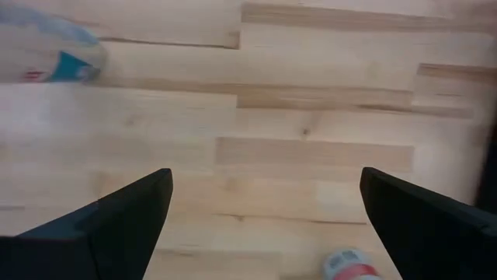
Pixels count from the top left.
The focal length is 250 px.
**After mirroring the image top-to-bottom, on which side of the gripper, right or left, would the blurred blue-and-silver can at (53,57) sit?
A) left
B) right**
A

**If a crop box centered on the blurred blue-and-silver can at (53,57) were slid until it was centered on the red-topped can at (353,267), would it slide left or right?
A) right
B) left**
A

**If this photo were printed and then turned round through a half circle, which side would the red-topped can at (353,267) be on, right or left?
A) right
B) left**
B

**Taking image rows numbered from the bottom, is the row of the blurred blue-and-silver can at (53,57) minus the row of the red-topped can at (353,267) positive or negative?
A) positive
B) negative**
A

